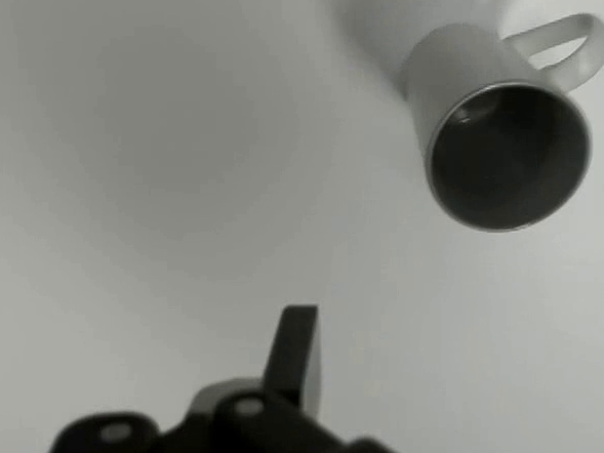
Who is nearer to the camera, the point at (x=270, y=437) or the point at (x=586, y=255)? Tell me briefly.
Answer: Looks like the point at (x=270, y=437).
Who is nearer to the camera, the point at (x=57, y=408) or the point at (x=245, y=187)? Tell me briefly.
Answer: Looks like the point at (x=245, y=187).
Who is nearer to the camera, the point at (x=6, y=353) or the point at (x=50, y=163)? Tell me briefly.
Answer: Looks like the point at (x=50, y=163).
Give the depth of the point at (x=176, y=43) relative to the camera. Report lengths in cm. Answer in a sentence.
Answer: I'd estimate 46.7 cm.
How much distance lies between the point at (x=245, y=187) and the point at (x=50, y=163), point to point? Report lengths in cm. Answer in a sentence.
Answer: The distance is about 12.4 cm.
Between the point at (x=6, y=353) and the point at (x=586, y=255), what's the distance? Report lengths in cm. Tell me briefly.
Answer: About 44.1 cm, straight-line.
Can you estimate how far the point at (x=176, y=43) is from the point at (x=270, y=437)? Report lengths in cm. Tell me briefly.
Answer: Roughly 39.1 cm in a straight line.
